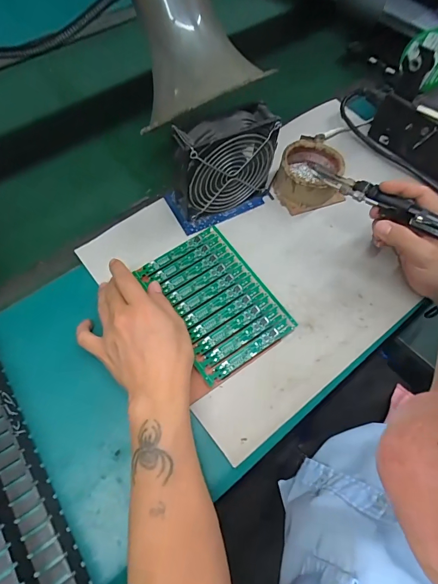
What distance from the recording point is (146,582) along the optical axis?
26.2 centimetres

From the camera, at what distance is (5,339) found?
0.389 meters

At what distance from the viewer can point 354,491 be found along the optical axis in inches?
13.75

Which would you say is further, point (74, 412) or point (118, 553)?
point (74, 412)

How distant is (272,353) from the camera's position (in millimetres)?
394

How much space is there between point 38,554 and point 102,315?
0.720ft

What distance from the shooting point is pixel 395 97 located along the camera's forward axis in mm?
520

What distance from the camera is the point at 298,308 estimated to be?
430 mm

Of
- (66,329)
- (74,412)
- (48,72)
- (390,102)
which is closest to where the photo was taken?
(74,412)

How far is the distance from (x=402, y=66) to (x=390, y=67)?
0.468ft

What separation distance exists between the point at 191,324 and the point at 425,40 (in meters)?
0.479

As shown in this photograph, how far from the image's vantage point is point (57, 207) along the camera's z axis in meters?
0.520

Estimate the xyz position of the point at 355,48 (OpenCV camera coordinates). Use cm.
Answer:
(25.2, -45.0, 66.9)

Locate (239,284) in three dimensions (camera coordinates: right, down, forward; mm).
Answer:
(24, -8, 422)

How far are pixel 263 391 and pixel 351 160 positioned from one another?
39.0cm

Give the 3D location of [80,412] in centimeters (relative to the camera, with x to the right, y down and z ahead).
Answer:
(-14.3, 12.5, 36.2)

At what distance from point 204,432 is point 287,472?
0.250 meters

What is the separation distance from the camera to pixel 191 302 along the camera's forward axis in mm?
411

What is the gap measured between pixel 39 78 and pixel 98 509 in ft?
2.113

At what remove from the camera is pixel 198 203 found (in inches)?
17.52

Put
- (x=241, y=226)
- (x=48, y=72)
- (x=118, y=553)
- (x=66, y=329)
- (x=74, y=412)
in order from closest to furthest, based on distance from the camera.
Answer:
(x=118, y=553)
(x=74, y=412)
(x=66, y=329)
(x=241, y=226)
(x=48, y=72)

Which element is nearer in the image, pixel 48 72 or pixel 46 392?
pixel 46 392

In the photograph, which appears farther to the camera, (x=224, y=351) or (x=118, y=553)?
(x=224, y=351)
